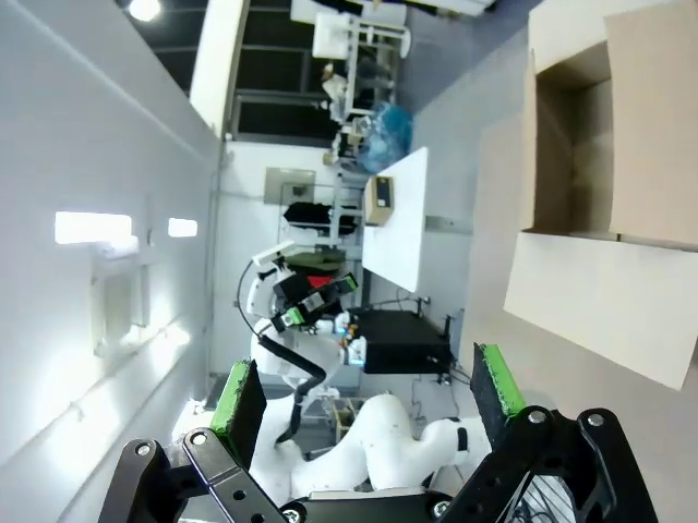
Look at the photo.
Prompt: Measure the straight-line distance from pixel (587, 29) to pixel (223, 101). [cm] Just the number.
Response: 502

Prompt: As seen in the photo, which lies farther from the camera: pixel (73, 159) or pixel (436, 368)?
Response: pixel (436, 368)

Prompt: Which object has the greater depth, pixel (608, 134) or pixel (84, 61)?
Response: pixel (84, 61)

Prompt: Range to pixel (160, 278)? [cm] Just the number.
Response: 303

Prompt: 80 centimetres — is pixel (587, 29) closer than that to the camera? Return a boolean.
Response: True

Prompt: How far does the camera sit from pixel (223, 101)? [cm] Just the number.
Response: 463

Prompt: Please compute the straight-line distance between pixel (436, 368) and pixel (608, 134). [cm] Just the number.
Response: 241

